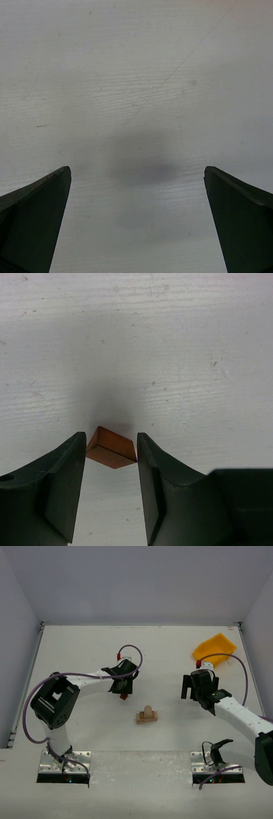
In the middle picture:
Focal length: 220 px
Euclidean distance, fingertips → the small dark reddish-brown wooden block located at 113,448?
Estimated at 0.4 cm.
